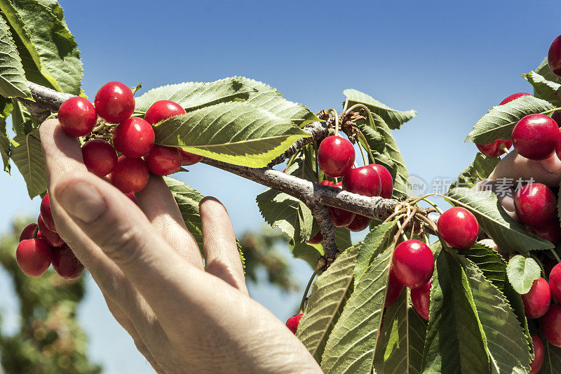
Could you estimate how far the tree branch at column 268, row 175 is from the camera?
~32.5 cm

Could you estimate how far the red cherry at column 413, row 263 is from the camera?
~27.8 cm

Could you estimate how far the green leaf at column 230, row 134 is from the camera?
~27.2 cm

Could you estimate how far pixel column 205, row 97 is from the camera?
~31.9 cm

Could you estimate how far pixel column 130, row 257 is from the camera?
~22.9 cm

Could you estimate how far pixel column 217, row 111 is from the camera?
~27.1 cm

